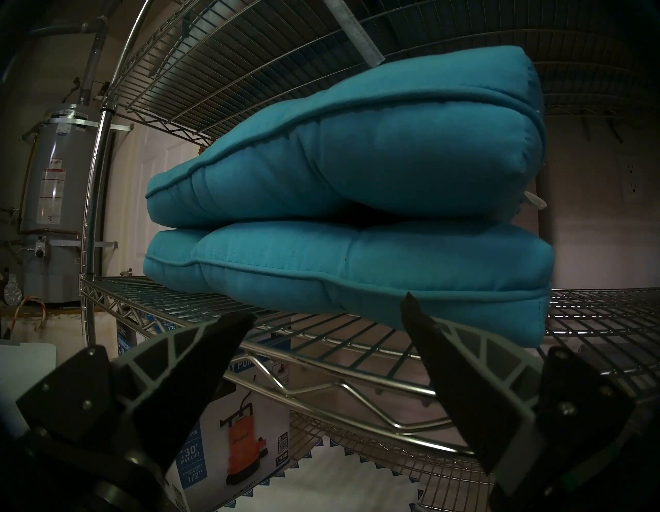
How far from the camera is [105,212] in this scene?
1709 mm

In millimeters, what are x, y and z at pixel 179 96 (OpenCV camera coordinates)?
(-287, -296, 434)

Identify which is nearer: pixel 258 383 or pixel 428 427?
pixel 428 427

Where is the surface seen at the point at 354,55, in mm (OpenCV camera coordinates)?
(42, -292, 346)

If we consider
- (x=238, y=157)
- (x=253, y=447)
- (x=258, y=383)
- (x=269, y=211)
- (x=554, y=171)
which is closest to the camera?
(x=258, y=383)

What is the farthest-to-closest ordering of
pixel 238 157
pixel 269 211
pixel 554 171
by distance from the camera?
pixel 554 171 > pixel 269 211 > pixel 238 157

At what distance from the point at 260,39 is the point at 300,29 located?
0.193 feet

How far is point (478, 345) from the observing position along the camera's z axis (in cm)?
7.5

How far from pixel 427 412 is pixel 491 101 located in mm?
643

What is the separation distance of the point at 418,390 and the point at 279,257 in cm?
14.4

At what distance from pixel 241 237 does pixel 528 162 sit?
22.4 centimetres

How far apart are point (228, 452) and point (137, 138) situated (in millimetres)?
1989

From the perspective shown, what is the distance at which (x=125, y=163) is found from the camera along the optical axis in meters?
1.599

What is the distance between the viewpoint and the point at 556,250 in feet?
1.506

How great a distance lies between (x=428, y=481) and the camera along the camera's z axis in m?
0.371

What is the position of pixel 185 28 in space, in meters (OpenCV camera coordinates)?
(-0.191, -0.298, 0.271)

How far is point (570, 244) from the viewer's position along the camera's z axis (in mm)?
442

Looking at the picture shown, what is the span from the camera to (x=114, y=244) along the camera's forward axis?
1.539m

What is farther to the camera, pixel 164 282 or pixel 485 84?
pixel 164 282

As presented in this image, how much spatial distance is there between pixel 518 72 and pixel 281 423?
576mm

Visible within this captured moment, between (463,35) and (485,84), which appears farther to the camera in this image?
(463,35)

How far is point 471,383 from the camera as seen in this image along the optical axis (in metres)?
0.066

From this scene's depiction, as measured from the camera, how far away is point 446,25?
0.888 feet
